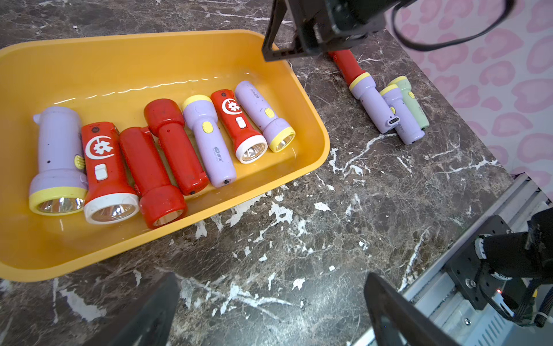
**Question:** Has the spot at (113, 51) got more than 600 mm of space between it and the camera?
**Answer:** No.

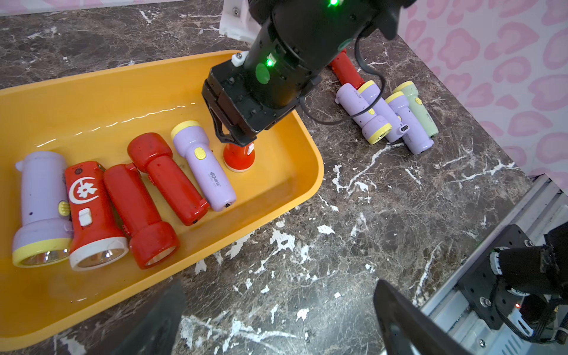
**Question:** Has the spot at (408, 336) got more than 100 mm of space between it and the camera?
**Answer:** No.

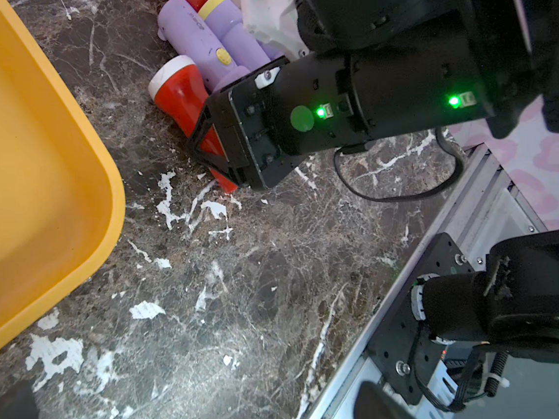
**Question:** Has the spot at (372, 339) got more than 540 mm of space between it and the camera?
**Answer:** No.

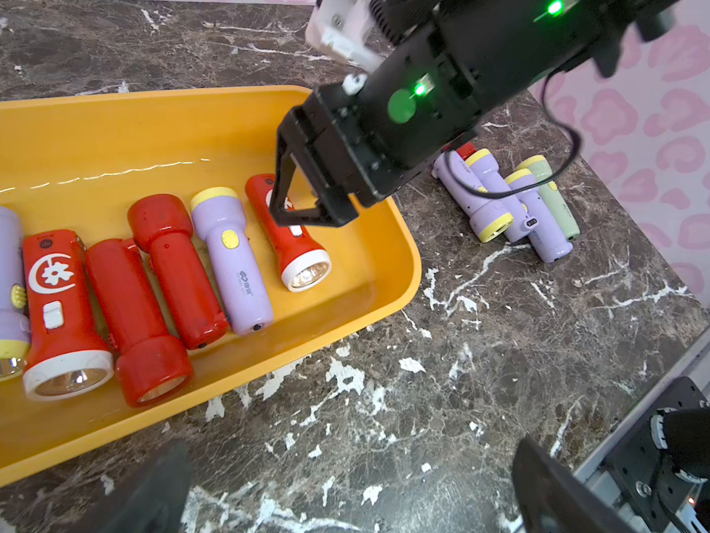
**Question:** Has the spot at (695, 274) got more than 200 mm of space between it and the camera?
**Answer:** Yes.

